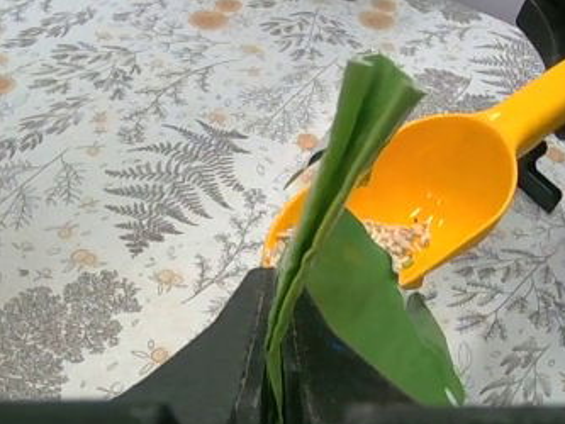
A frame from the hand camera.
The picture puts the spot at (309, 340) at a depth of 10.0 cm.
From the camera's viewpoint, the farther of the spot at (22, 89) and the spot at (48, 390) is the spot at (22, 89).
Seen from the camera, the spot at (438, 207) lies at a depth of 28.6 cm.
